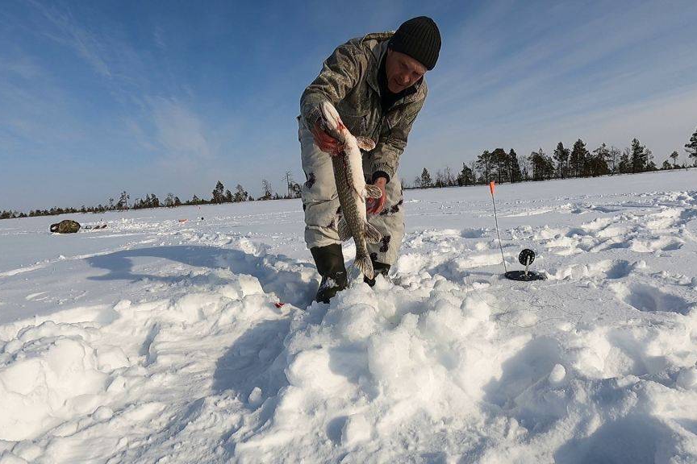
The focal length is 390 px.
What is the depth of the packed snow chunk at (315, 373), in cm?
157.1
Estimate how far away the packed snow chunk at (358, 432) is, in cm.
132.6
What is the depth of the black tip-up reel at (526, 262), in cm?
287.7
